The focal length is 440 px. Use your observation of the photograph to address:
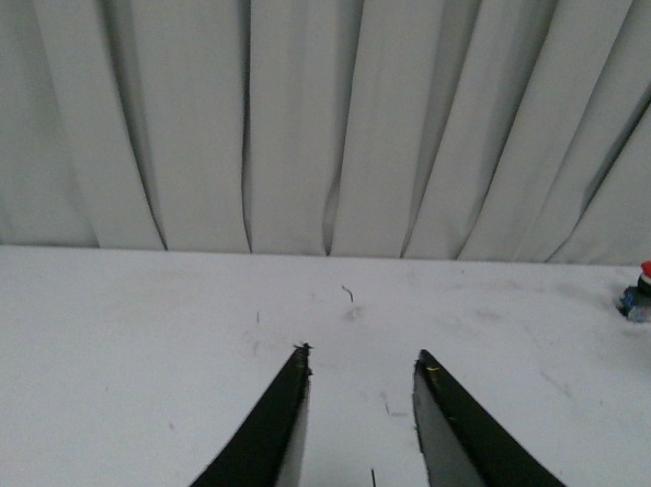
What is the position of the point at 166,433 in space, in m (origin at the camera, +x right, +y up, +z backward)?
(-0.146, -0.174, -0.389)

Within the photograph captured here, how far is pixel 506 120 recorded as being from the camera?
533mm

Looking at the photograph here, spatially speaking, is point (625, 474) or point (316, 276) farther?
point (316, 276)

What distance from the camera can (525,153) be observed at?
0.536m

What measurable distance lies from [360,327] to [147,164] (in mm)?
336

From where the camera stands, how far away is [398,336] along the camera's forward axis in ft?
1.707

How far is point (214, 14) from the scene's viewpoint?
0.443 meters

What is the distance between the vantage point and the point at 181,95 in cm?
49.0

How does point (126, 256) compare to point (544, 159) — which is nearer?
point (544, 159)

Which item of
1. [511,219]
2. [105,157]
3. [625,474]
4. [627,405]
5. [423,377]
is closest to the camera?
[423,377]

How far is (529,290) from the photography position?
2.019ft

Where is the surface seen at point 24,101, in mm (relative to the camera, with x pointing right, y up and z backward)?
(-345, 164, -495)

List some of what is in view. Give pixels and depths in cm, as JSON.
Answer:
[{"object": "white table", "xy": [132, 349], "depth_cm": 47.5}]

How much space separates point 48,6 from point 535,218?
0.617 meters

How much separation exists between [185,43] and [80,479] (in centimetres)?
42.3

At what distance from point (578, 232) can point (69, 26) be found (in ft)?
2.241

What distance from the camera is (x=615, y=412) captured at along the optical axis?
0.446 metres

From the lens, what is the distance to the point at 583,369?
494 millimetres
